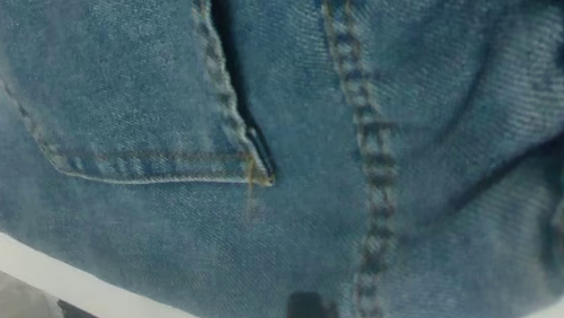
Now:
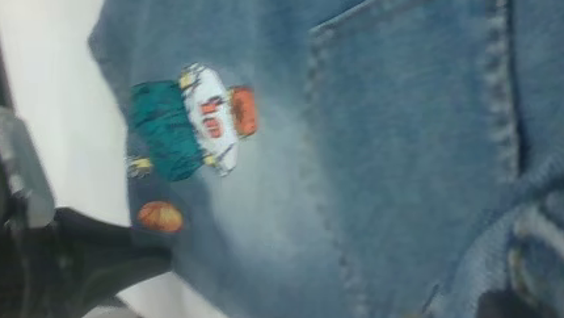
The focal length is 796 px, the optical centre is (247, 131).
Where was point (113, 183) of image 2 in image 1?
out of view
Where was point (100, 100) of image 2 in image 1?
out of view
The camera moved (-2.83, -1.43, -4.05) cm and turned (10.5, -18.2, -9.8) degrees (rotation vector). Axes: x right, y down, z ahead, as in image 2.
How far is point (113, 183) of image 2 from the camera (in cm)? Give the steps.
Match in image 1: out of view, so can't triangulate
Depth by eye ≈ 63.6 cm
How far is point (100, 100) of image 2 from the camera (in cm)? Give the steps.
Match in image 1: out of view, so can't triangulate
Depth by eye ≈ 61.5 cm
